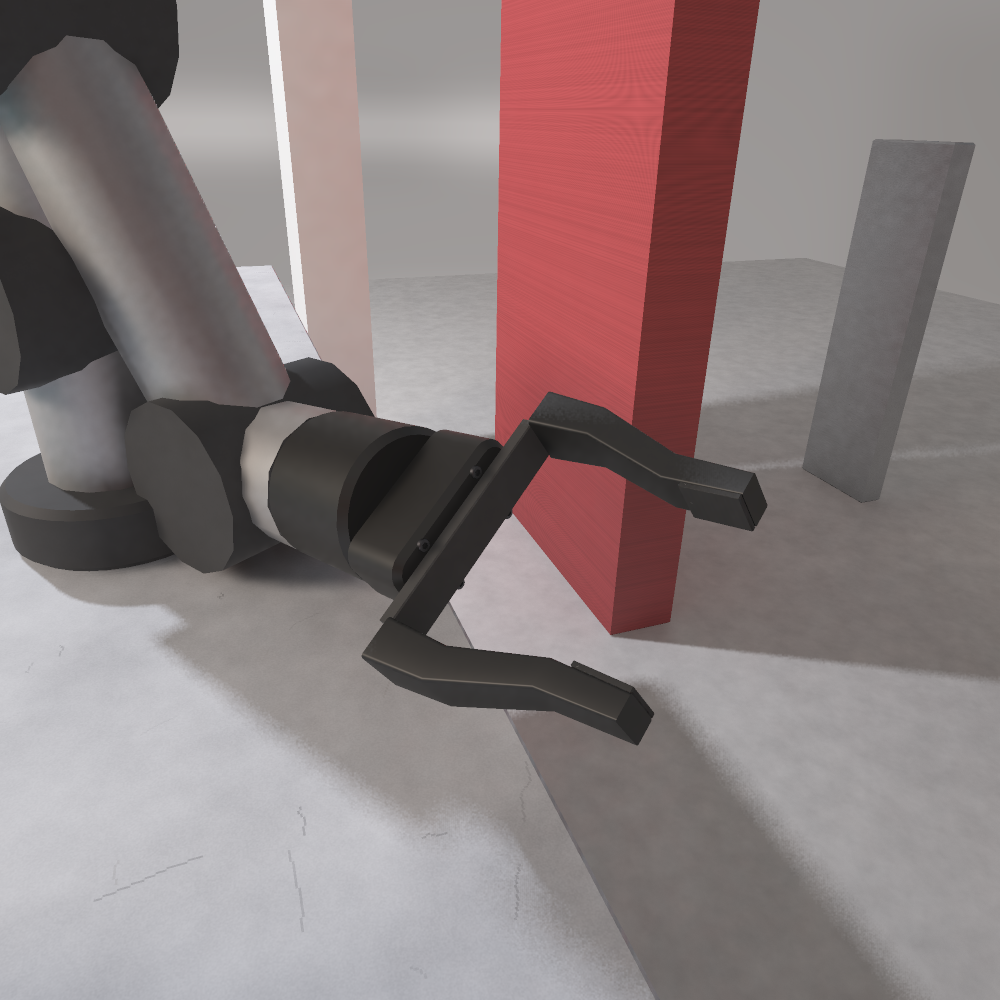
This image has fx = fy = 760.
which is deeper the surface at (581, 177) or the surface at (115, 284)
the surface at (581, 177)
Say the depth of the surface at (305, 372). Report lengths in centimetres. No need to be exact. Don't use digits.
thirty-nine centimetres
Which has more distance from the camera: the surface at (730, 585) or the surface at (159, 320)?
the surface at (730, 585)
